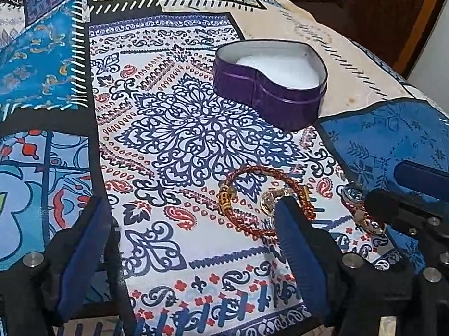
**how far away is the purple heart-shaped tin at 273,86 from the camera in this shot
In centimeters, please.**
Close to 20.7 centimeters.

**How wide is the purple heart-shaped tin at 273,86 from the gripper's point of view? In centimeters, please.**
It measures about 9.3 centimeters.

